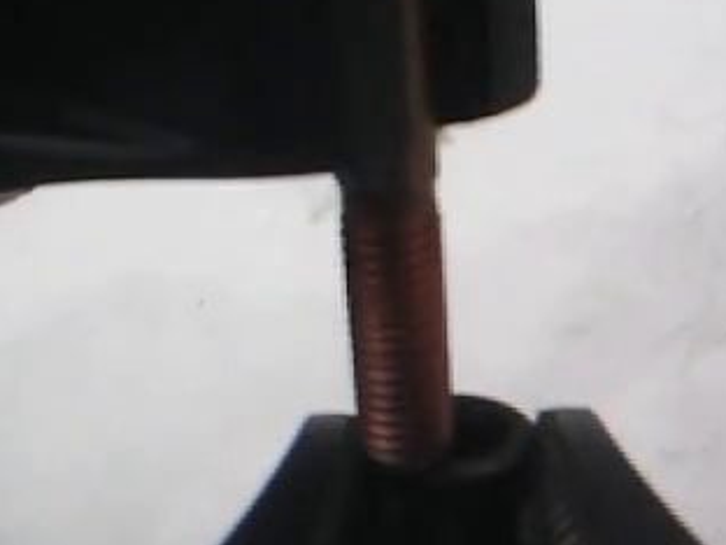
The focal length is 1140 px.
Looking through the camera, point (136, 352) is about 0.47 m away.
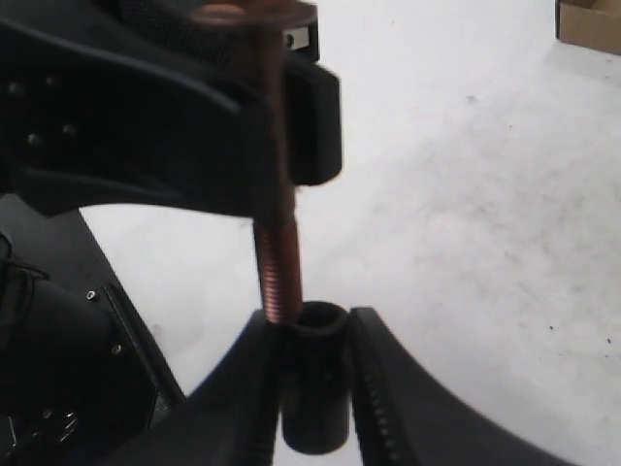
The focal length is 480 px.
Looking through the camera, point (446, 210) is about 0.36 m away.
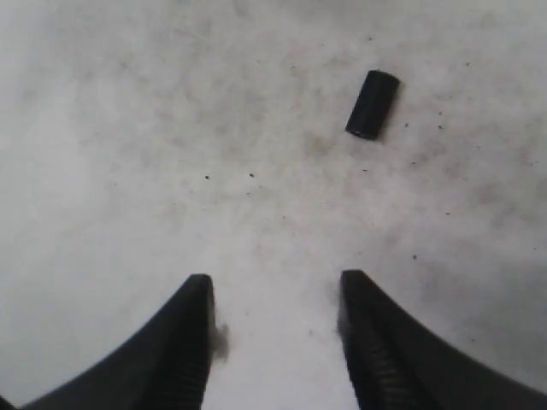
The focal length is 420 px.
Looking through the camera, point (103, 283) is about 0.28 m away.
